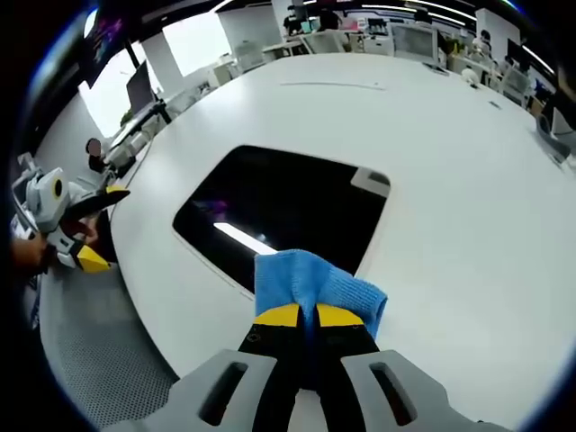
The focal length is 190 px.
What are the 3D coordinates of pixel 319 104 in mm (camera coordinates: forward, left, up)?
(306, -37, 213)

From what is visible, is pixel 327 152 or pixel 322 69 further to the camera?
pixel 322 69

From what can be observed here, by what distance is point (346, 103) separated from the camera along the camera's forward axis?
0.29 meters

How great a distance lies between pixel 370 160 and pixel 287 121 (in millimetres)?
164

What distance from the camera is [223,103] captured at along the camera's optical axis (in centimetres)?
46.1

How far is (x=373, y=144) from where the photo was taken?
0.21m

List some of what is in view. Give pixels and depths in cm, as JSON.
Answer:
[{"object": "blue cloth", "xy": [316, 283], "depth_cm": 11.5}]

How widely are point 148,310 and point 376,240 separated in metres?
0.26

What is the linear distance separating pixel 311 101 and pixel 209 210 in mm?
283

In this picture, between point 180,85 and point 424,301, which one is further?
point 180,85

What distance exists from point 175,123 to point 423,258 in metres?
0.79

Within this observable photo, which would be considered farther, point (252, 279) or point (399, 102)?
point (399, 102)

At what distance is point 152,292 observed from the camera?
16.4cm

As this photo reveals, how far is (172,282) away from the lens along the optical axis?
0.17m

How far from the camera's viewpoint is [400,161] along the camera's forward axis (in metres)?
0.19

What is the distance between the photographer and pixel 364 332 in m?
0.07

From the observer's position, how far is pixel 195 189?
24.2 cm

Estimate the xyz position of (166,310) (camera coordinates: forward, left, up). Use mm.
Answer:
(149, 145, -98)
